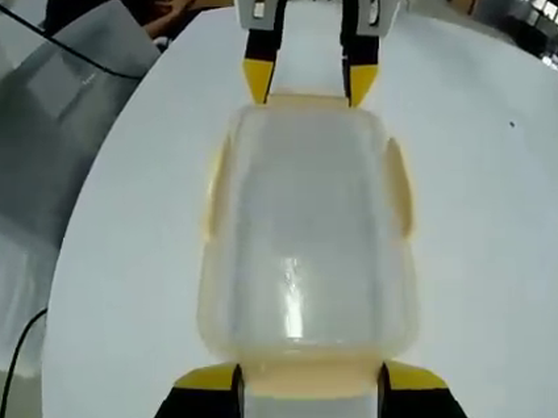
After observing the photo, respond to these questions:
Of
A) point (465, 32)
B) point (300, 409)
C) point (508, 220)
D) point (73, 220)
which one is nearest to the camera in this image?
point (300, 409)

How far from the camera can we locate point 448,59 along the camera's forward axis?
40.4 centimetres

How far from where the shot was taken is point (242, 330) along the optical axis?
155mm

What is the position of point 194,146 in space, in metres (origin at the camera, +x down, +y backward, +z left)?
(-0.069, -0.290, 0.093)

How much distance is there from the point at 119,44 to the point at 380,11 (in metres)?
0.464

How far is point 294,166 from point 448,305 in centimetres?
16.6

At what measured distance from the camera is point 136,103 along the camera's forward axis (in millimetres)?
361

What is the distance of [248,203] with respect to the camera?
0.203 m

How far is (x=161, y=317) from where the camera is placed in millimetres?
195

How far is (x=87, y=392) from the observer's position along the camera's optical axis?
0.520 feet

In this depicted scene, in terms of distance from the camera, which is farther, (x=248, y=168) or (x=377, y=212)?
(x=248, y=168)

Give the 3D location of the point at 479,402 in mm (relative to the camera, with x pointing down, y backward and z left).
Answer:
(147, -134, -154)

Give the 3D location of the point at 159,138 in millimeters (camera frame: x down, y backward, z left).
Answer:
(-86, -305, 142)

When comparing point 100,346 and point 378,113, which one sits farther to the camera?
point 378,113

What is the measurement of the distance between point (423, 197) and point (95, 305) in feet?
1.047

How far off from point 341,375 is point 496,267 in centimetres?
19.7

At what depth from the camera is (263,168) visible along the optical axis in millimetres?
216

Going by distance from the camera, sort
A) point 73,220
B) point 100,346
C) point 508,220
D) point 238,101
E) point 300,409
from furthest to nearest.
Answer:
point 238,101, point 73,220, point 508,220, point 100,346, point 300,409

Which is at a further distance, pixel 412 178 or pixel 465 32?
pixel 465 32

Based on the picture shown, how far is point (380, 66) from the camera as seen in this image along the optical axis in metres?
0.370

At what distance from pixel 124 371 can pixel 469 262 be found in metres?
0.307

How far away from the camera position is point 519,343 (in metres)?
0.153

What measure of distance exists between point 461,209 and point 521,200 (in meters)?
0.102
